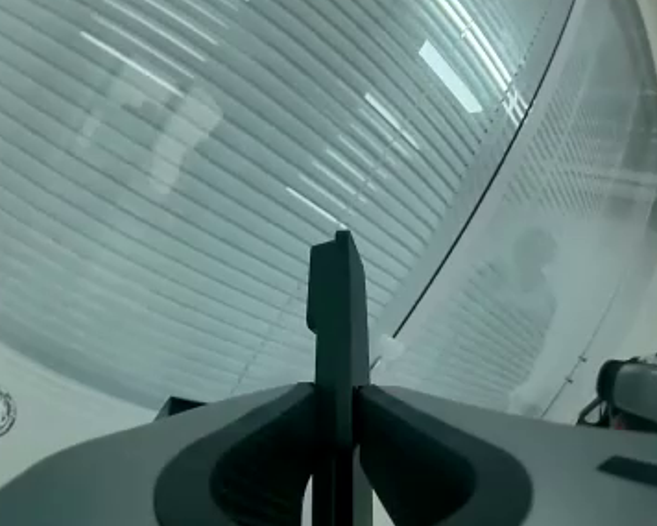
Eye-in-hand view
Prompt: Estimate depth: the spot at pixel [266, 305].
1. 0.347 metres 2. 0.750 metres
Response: 1

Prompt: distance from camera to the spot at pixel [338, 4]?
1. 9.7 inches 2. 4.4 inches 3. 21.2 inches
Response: 1

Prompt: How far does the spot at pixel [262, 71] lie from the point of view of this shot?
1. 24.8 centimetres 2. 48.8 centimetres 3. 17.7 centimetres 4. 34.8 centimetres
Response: 1

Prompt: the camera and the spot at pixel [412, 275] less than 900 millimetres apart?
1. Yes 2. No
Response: 1

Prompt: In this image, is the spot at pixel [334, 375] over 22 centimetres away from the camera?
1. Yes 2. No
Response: 2

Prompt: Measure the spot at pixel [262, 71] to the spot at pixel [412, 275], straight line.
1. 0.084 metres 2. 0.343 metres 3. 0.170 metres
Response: 2

